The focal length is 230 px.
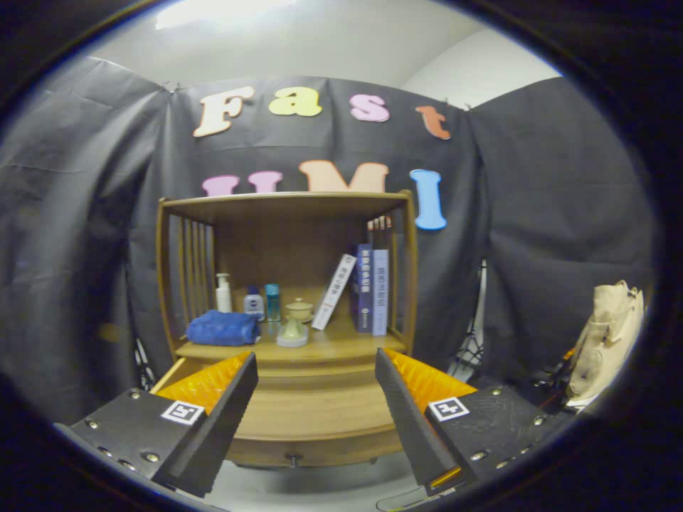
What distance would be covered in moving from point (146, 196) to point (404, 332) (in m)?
1.05

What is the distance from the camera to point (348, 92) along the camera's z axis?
0.90 meters

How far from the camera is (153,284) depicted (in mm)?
672

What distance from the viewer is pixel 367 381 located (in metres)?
0.50

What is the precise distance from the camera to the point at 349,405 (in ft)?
1.31

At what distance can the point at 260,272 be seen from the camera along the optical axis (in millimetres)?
765

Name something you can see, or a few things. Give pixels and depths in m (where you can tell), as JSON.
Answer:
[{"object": "small dark knob", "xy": [293, 460]}, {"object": "wooden cabinet", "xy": [289, 334], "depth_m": 0.512}, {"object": "soft blue towel", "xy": [222, 328], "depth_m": 0.475}]

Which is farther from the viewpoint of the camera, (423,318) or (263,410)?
(423,318)

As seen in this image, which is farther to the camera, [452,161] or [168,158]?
[452,161]

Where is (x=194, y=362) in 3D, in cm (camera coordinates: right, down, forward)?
(-33.5, 28.2, 40.5)

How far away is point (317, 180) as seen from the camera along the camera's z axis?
2.781 feet

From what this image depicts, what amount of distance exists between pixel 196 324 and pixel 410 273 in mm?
523

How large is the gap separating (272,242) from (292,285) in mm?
185

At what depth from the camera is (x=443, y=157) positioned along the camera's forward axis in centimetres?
97.8

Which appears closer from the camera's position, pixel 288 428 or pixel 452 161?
pixel 288 428

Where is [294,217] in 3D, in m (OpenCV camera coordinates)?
(-0.142, -0.134, 0.689)

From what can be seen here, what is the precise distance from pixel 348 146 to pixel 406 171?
277 millimetres

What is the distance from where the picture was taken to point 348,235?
32.43 inches
